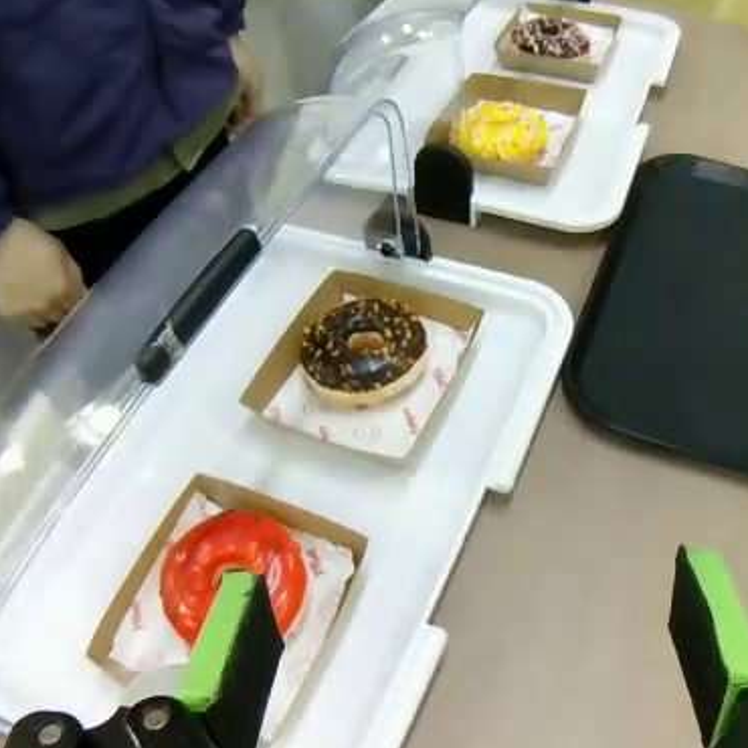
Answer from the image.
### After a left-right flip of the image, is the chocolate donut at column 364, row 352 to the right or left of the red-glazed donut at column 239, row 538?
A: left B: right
A

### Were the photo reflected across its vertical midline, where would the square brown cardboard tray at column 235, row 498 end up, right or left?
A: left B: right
B

